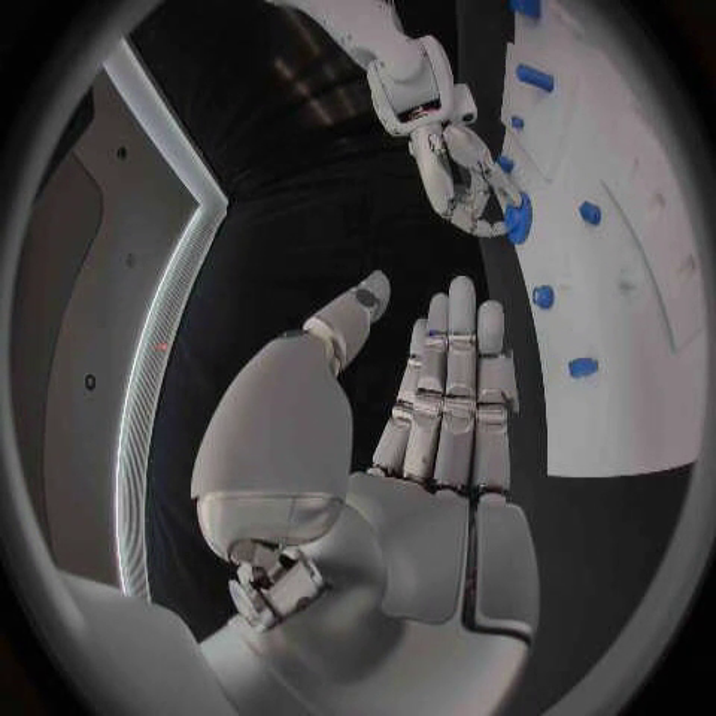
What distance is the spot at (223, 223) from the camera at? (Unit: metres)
1.264 metres or so.

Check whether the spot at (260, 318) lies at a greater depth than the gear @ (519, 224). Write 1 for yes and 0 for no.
1

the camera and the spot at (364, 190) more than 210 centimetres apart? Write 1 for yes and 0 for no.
0

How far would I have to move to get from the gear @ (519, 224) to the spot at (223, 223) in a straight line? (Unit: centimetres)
It comes to 185.1 centimetres.

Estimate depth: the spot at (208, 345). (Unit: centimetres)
The depth is 87.3 centimetres.

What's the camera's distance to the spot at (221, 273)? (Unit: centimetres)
Looks like 103.1 centimetres.

